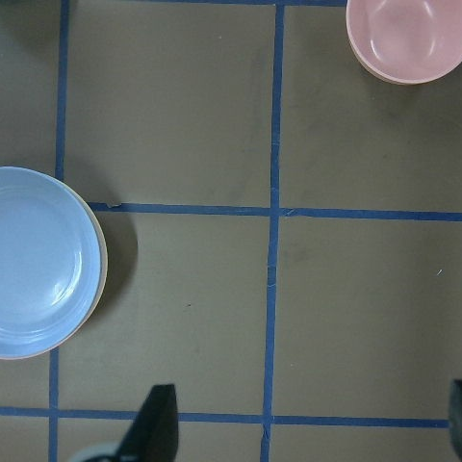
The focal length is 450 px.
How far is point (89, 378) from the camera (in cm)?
51.5
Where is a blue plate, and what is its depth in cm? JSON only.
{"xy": [37, 247], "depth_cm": 50.5}
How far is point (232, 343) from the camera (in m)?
0.515
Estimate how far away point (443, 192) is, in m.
0.512
